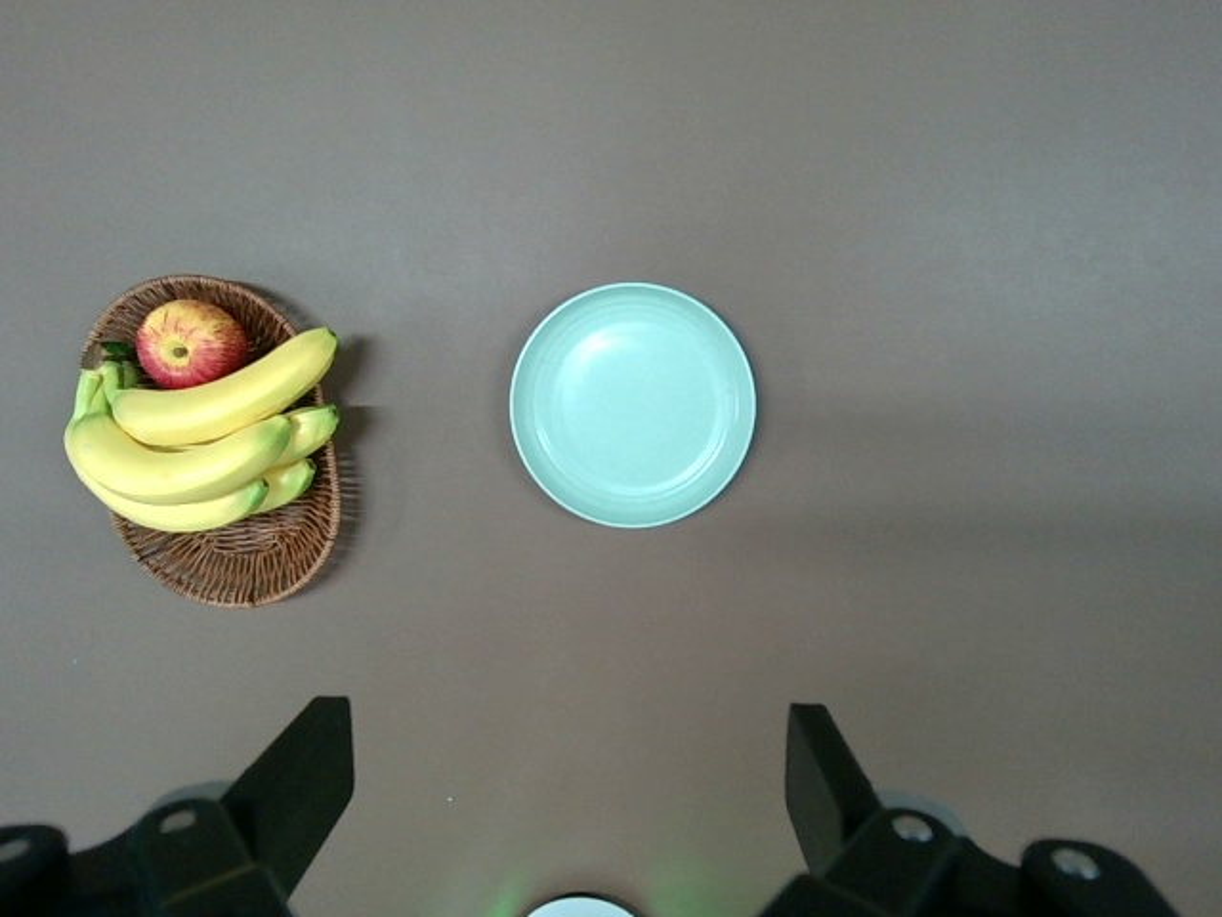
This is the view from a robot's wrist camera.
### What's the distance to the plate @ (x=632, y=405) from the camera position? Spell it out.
six hundred thirteen millimetres

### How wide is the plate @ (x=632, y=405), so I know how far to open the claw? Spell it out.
two hundred one millimetres

